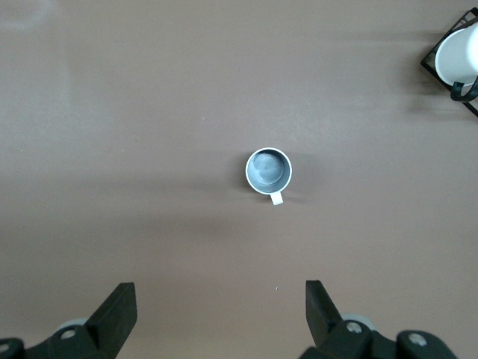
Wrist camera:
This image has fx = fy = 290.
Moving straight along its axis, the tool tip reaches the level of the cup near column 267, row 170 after 44 cm.
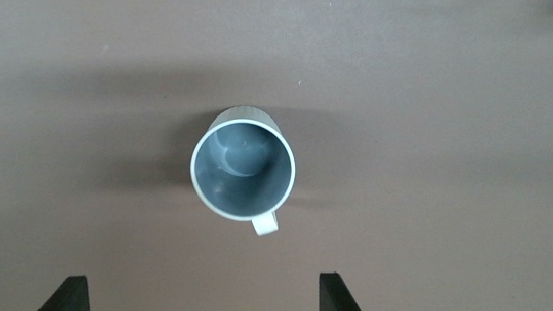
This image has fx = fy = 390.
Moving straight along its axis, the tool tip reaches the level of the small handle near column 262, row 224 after 18 cm.
